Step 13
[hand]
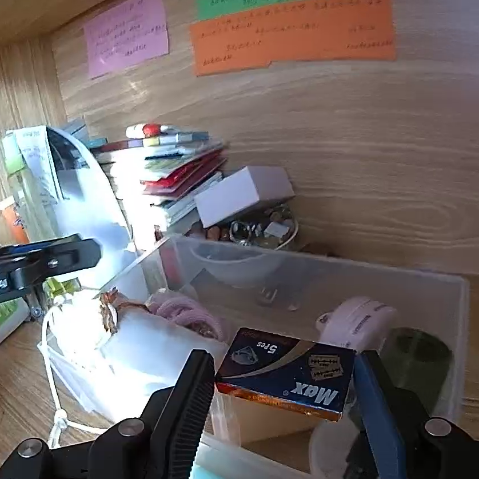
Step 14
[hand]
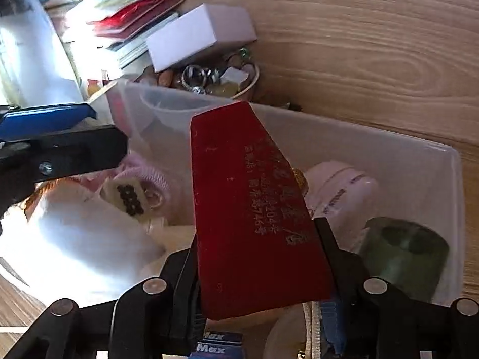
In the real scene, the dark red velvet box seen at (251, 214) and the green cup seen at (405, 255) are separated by 7 centimeters, point to point.
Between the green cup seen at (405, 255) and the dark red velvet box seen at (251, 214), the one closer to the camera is the dark red velvet box.
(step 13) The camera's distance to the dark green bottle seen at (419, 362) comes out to 16 centimeters.
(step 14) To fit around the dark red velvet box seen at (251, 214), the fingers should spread 3 centimeters.
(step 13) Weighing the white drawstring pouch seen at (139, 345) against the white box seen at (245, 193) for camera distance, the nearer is the white drawstring pouch.
